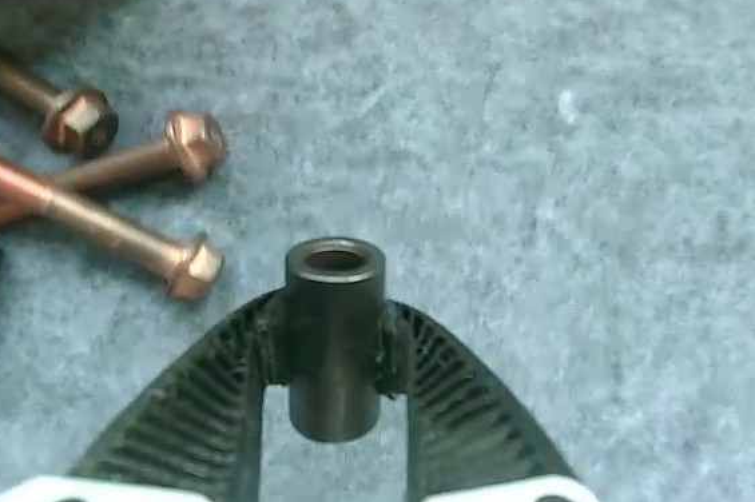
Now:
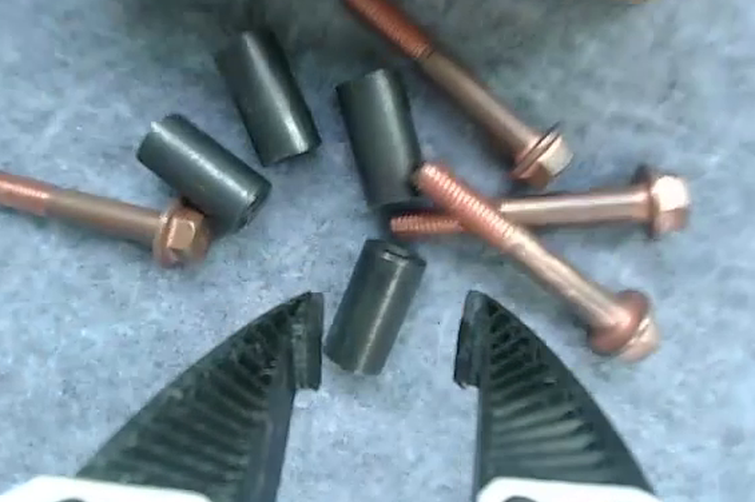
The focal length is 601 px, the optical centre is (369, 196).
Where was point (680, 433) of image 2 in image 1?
hidden
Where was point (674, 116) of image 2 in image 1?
[212, 69]
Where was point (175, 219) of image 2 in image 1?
out of view
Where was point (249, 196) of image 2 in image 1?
out of view
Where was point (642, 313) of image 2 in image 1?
[196, 248]
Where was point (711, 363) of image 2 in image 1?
hidden
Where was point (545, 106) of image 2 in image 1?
[98, 81]
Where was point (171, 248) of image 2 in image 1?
out of view
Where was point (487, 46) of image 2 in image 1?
[34, 37]
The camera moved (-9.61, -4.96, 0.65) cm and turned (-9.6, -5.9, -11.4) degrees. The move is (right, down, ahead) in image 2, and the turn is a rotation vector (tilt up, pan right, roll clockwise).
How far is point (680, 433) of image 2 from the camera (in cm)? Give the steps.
In image 1: hidden, so can't triangulate
Depth ≈ 16.4 cm
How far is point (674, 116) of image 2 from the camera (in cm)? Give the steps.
In image 1: (212, 69)
Lens distortion: small
Without the rotation = (212, 69) rotated by (9.6, 5.9, 11.4) degrees = (309, -61)
Disparity in x = 309 - 674 = -365 px
Pixels from centre = 309 - 369 = -60 px
Depth = (focal length * move right - pixels from centre * move ahead) / disparity = (601 * (-9.61) - (-60) * 0.65) / (-365) = (-5775.61 - (-39)) / (-365) = -5736.61 / (-365) = 15.7 cm
